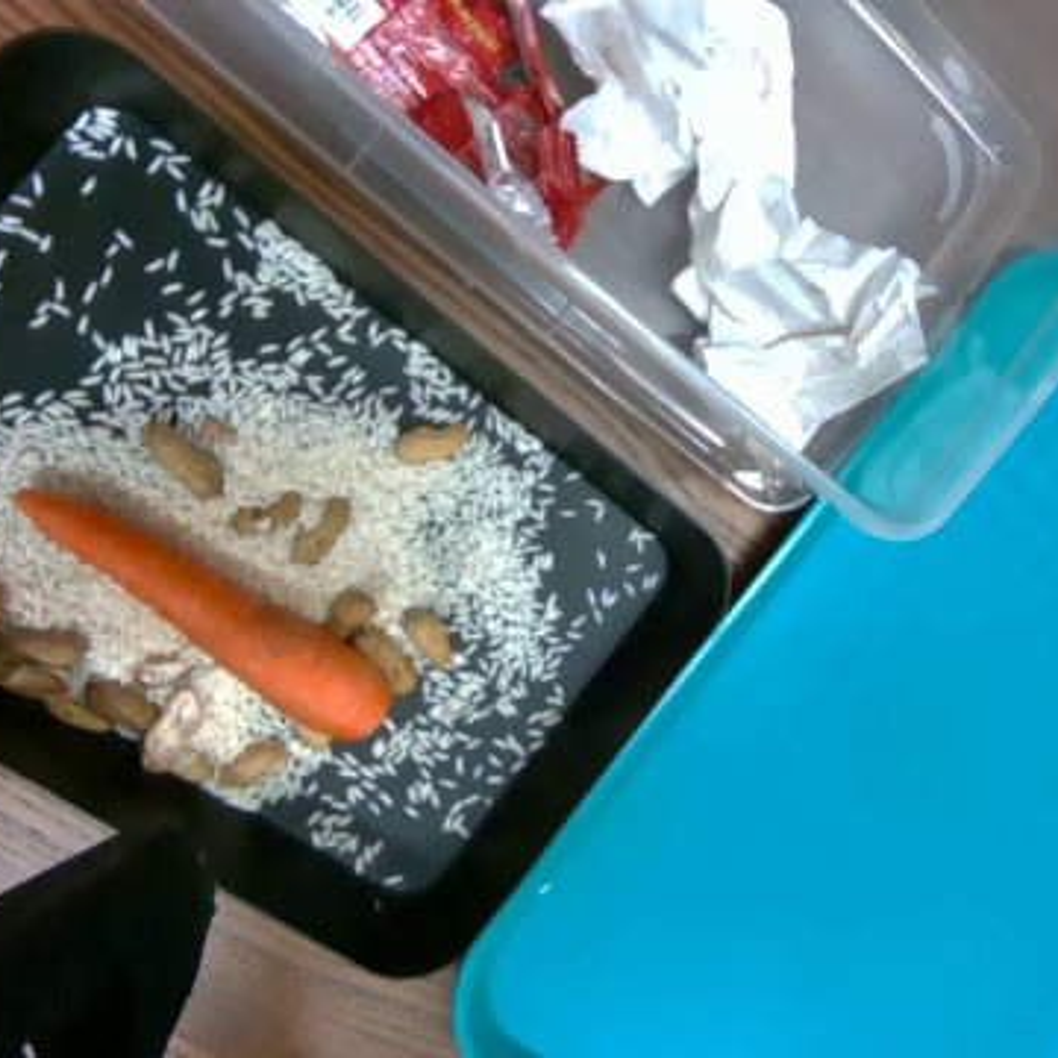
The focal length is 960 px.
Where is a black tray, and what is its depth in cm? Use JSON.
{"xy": [57, 74], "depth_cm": 28.1}
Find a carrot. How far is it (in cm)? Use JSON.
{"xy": [298, 665], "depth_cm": 30.6}
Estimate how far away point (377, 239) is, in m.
0.325
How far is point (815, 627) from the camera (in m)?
0.389
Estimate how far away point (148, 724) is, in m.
0.313
